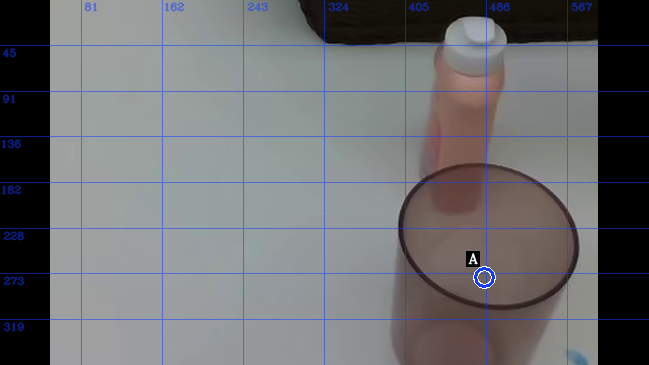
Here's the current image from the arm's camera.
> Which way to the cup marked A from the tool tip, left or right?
Right, judging by the image.
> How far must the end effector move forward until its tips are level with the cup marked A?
Still 244 mm.
